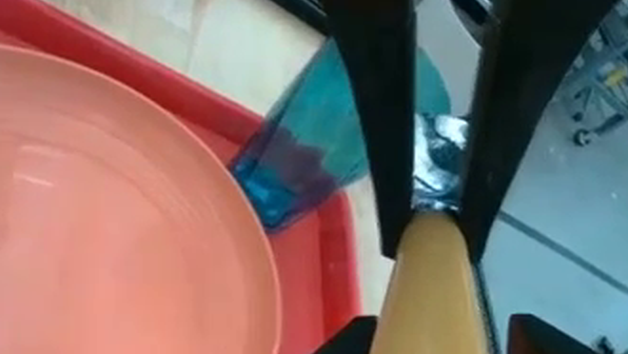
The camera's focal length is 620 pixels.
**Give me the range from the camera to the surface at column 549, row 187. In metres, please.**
3.018 metres.

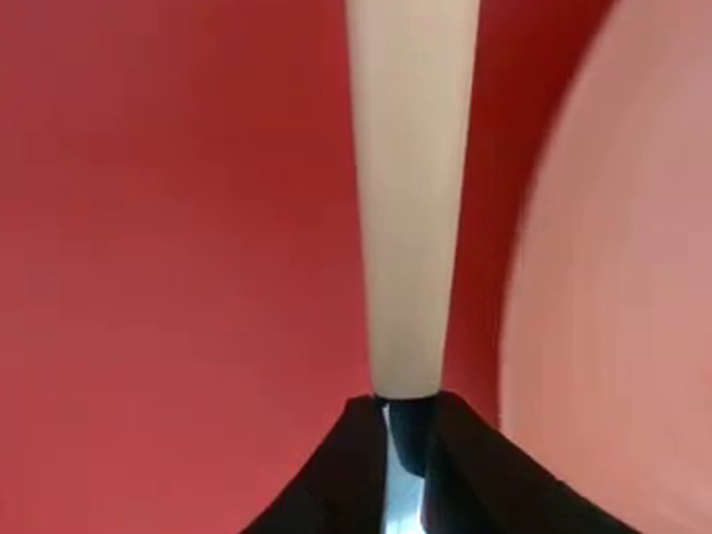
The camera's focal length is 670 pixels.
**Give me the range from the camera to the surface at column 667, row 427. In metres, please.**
0.178 metres.

